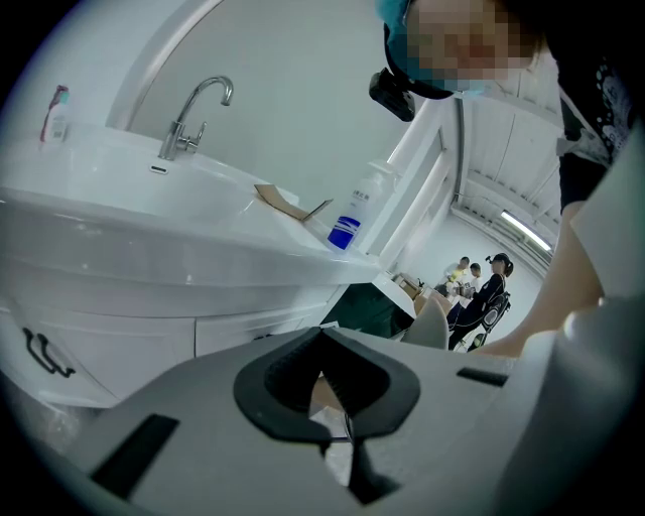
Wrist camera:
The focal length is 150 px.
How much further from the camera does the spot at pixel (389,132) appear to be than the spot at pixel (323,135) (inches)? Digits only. 9.8
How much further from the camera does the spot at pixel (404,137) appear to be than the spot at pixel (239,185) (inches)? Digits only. 25.1
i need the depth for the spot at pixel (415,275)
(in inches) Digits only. 132.4
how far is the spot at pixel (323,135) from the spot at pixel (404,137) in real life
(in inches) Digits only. 37.5
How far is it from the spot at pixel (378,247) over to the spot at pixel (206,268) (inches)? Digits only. 86.4
